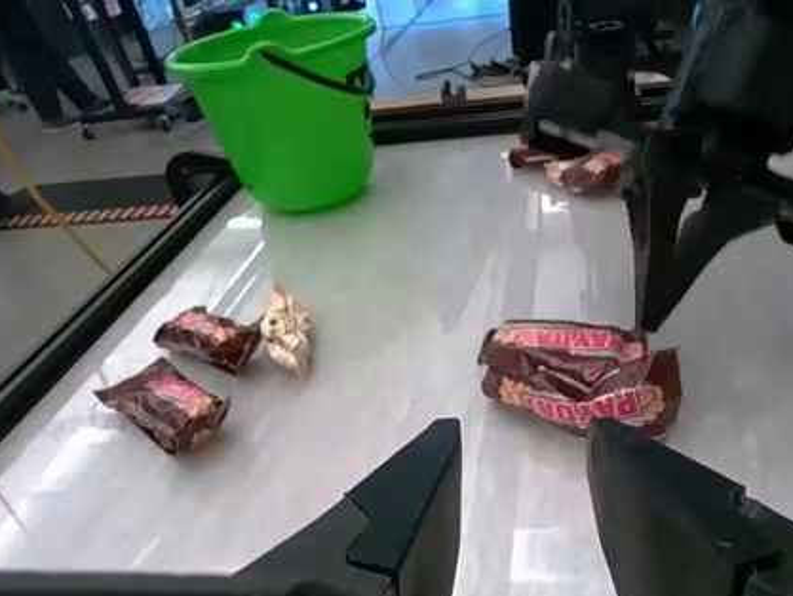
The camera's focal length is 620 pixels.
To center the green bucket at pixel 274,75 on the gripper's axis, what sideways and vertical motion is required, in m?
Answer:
left: 0.153 m / up: 0.090 m
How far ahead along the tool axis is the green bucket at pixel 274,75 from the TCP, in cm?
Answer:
38.2 cm
